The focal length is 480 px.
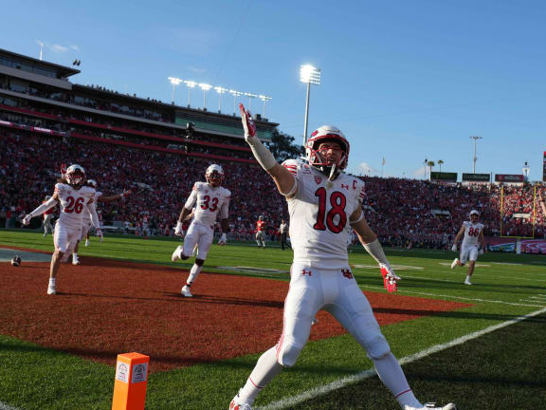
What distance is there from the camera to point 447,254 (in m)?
35.0

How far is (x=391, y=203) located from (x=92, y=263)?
5005 cm

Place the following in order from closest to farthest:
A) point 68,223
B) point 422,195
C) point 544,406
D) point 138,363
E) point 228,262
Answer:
point 138,363 < point 544,406 < point 68,223 < point 228,262 < point 422,195

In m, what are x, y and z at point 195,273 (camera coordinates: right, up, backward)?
(-1.41, -1.25, -8.75)

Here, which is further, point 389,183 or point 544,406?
point 389,183

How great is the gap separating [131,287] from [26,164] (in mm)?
38874

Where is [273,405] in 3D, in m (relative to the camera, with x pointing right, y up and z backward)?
(0.00, -1.57, -3.78)

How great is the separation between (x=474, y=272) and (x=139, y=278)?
1303 centimetres

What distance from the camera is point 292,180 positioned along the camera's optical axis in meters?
3.63

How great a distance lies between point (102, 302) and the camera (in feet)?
24.7

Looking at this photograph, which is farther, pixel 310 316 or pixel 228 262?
pixel 228 262

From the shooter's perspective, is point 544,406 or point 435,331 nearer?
point 544,406

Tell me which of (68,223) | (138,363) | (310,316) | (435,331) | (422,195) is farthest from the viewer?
(422,195)

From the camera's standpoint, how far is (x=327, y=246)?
3.64 m

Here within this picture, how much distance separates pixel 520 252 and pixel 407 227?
38.4 feet

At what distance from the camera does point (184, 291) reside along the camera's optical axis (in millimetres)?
8670

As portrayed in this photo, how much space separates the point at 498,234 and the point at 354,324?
188 feet

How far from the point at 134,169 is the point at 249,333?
47.5 m

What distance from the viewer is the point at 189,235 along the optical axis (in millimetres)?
9232

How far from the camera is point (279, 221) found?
48986 mm

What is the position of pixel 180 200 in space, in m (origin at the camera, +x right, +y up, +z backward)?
(-9.30, 0.43, -48.15)

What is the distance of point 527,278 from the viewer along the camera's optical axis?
17090mm

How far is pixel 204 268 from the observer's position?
14003 mm
